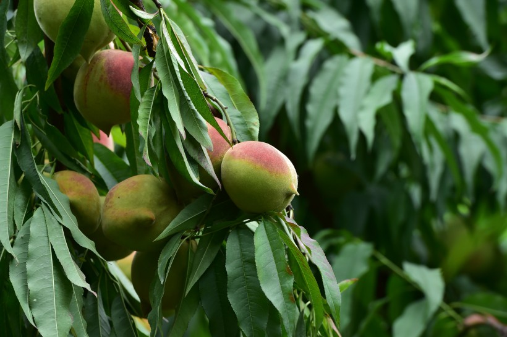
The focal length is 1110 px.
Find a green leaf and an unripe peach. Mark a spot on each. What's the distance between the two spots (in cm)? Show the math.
Green leaf: at (169, 78), depth ≈ 86.2 cm
Unripe peach: at (105, 88), depth ≈ 90.8 cm
Gap across the image ≈ 5.6 cm
Depth gap = 90.8 - 86.2 = 4.6 cm
Total distance = √(gap across the image² + depth gap²) = √(5.6² + 4.6²) = 7.2 cm
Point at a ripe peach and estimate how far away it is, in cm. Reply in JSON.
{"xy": [258, 177], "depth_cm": 85.0}
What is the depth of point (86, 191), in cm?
91.3
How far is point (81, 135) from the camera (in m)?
0.99
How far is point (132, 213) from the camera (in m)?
0.87
